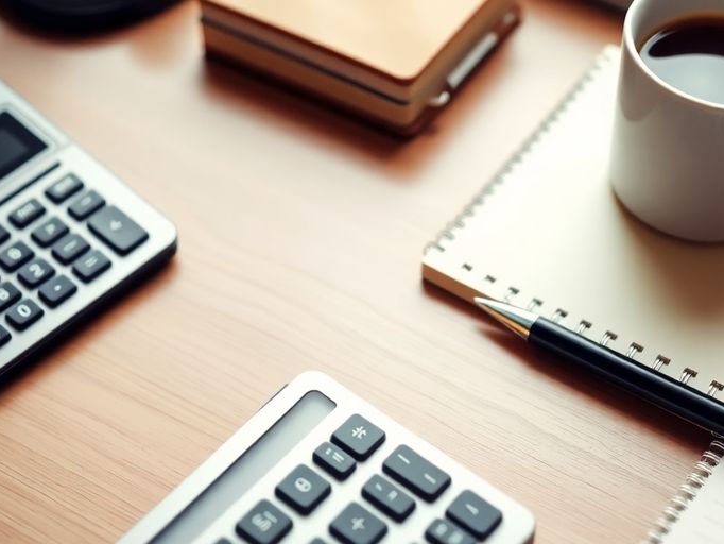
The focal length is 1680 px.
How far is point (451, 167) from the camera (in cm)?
70.2
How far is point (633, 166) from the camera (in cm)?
65.1
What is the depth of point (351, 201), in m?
0.691
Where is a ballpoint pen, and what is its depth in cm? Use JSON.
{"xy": [658, 387], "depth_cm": 61.5}
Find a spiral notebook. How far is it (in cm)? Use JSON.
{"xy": [644, 268], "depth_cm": 65.5}
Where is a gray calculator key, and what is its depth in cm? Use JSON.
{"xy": [416, 473], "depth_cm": 58.6}
